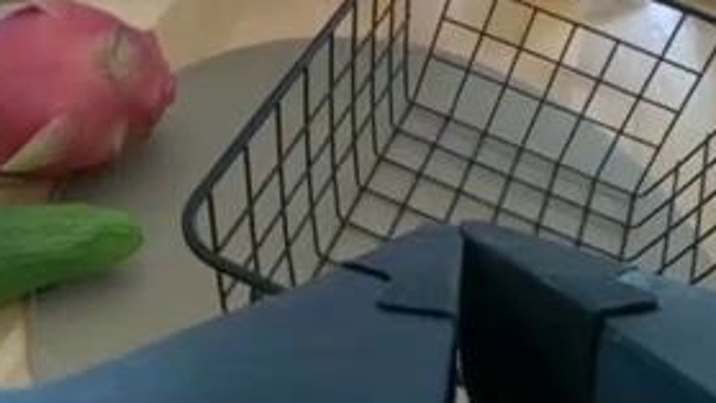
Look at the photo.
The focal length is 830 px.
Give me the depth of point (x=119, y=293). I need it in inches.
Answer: 16.2 inches
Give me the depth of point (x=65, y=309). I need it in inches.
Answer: 15.8 inches
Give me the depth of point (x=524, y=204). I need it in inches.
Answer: 19.8 inches
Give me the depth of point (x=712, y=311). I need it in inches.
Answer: 2.6 inches
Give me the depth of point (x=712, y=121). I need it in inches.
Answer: 23.5 inches
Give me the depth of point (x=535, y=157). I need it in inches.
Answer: 21.2 inches
